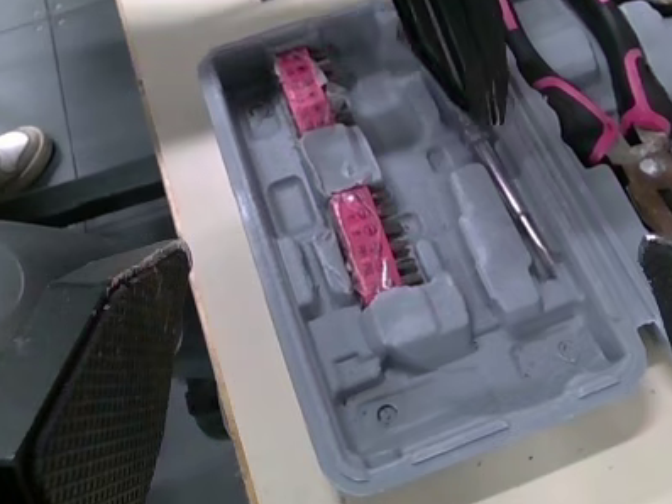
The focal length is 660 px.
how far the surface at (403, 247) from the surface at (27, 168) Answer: 1014 millimetres
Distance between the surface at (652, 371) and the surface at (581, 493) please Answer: 51 millimetres
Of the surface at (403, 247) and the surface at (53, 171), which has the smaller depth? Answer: the surface at (403, 247)
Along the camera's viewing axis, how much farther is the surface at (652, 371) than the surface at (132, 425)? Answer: 159 millimetres
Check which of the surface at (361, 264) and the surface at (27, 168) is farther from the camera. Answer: the surface at (27, 168)
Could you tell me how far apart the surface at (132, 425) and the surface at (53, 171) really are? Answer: 1163 millimetres
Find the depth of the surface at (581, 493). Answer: 228 millimetres
